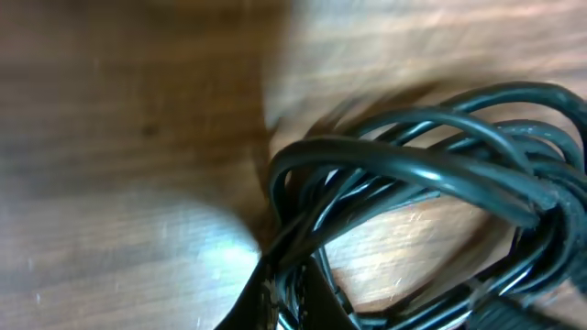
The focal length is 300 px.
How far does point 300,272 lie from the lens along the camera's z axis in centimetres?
9.4

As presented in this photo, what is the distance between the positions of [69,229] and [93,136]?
3.1cm

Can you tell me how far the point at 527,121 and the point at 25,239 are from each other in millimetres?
150

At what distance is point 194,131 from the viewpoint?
2.96 inches

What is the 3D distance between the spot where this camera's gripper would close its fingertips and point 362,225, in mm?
30

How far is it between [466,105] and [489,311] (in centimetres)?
6.2

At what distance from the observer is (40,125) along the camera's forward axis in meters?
0.067

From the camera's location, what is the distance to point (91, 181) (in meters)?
0.076

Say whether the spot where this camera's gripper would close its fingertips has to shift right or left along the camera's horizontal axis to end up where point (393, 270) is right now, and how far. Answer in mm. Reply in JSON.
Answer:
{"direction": "right", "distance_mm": 42}

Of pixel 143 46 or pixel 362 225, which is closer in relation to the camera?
pixel 143 46

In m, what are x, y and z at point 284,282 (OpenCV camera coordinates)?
(-0.003, 0.037, 0.095)

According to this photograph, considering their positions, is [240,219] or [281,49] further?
[240,219]

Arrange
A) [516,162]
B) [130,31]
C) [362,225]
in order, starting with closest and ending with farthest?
[130,31] → [516,162] → [362,225]

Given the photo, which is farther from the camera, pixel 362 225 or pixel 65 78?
pixel 362 225

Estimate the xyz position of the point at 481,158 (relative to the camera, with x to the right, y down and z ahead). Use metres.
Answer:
(0.055, -0.002, 0.087)

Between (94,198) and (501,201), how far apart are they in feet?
0.347

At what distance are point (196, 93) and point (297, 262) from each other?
0.057 meters

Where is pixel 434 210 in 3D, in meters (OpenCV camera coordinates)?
(0.051, 0.016, 0.109)

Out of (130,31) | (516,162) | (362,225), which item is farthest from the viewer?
(362,225)

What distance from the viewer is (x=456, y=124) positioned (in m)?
0.080

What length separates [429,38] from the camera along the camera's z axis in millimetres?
75

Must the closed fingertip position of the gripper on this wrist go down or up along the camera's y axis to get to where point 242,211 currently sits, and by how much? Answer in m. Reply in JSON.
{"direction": "up", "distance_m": 0.020}

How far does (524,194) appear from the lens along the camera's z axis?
3.20 inches

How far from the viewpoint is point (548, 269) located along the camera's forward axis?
0.394 ft

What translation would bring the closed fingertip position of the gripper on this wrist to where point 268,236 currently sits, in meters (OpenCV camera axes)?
(-0.008, -0.011, 0.003)

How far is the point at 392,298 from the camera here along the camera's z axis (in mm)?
133

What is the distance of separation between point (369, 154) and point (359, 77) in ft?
0.071
